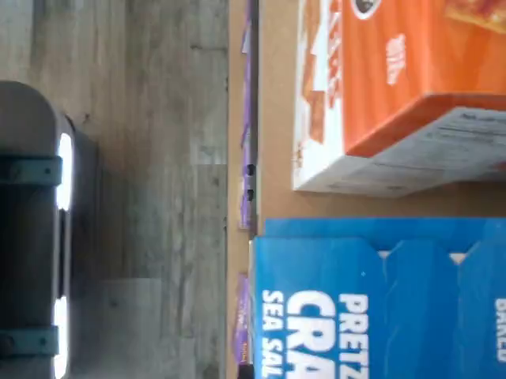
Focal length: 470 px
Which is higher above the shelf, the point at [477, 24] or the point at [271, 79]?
The point at [477, 24]
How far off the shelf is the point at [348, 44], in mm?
141mm
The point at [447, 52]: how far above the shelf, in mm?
209mm
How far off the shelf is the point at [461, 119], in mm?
190mm
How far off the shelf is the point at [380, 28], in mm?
176mm
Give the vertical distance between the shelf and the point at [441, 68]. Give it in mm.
208mm
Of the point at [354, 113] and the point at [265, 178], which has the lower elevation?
The point at [265, 178]
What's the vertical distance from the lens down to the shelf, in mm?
324mm
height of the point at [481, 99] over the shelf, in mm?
207mm
